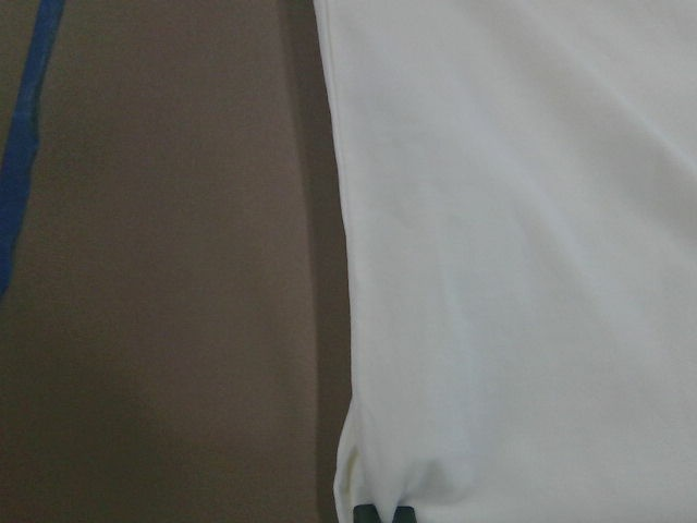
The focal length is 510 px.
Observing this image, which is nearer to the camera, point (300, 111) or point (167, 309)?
point (167, 309)

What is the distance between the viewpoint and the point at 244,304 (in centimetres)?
17.0

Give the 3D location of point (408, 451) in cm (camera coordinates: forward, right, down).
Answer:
(16.0, 1.9, 5.9)

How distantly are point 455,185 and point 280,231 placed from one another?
6.9 centimetres

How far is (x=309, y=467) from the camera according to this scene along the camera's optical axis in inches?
6.36

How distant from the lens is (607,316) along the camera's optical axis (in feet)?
0.62

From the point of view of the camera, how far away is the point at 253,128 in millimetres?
186

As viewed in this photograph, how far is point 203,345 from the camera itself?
0.16m

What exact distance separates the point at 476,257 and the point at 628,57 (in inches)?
4.87

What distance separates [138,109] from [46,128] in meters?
0.03

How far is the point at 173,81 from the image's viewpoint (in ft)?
0.61

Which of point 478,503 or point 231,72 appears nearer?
point 478,503

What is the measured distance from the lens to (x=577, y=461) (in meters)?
0.18

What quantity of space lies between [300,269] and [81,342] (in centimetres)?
7.3

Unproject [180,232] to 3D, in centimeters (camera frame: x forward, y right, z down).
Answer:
(17.2, -5.7, -1.1)

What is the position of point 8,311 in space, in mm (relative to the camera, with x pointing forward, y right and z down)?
(157, -106, 14)

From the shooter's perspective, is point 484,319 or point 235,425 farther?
point 484,319

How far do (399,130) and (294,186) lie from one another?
47mm

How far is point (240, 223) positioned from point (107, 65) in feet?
0.25

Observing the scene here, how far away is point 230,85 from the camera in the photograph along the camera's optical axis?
189 millimetres

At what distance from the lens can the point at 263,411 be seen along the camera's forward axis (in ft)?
0.54
